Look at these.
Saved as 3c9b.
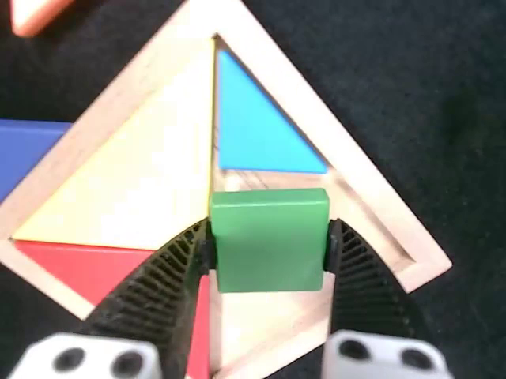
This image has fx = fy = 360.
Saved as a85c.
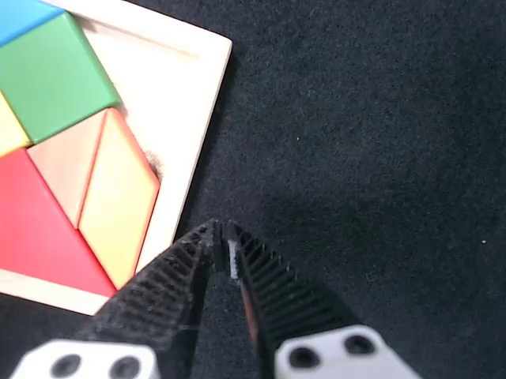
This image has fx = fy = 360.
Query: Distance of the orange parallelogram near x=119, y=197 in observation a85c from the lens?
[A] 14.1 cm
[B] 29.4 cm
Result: A
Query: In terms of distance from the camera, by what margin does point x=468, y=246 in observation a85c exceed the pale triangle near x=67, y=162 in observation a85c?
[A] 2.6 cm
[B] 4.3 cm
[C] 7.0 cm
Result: A
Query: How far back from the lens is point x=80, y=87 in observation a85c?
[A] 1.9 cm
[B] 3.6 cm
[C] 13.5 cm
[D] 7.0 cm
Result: C
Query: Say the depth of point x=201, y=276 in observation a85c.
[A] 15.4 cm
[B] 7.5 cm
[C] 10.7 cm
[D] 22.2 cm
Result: C
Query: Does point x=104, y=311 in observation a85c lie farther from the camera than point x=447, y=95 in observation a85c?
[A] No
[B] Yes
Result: A
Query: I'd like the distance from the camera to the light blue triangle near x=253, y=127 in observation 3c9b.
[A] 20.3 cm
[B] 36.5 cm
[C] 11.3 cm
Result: C
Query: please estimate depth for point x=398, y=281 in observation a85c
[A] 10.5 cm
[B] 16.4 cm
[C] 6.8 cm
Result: B
